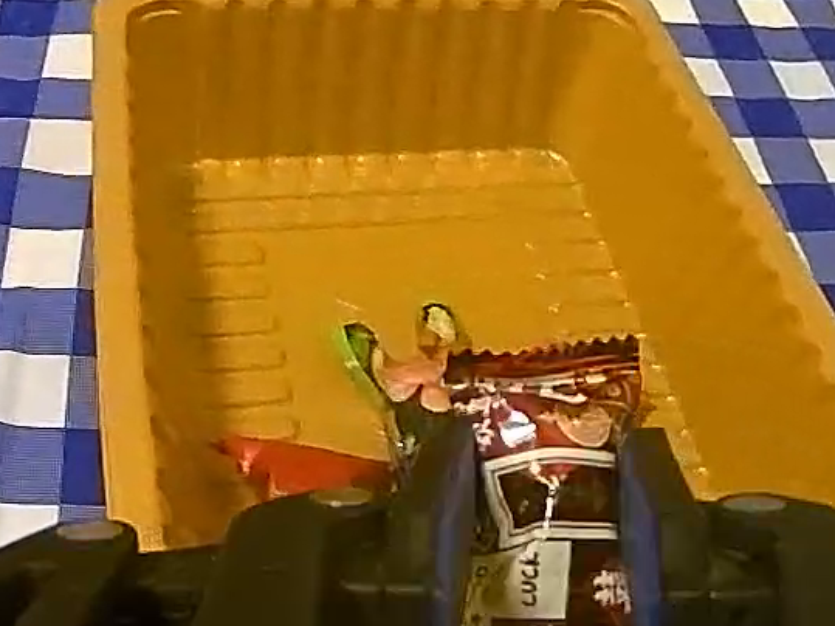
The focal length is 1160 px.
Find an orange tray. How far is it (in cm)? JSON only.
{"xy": [313, 157], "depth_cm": 43.9}
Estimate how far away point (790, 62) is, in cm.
54.8
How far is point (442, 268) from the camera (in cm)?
41.3
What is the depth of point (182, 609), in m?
0.089
